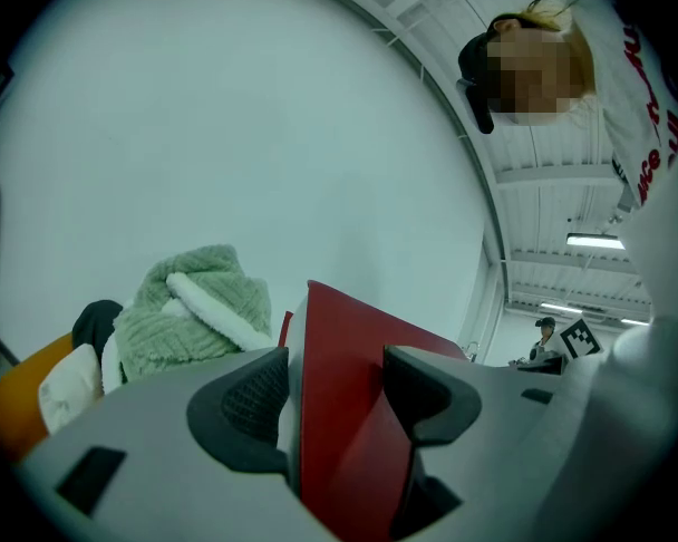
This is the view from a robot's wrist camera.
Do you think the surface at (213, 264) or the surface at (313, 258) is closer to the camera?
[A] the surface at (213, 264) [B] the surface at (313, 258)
[A]
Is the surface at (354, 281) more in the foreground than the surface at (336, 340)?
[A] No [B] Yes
[A]
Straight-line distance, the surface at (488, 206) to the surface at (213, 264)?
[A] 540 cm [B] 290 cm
[B]
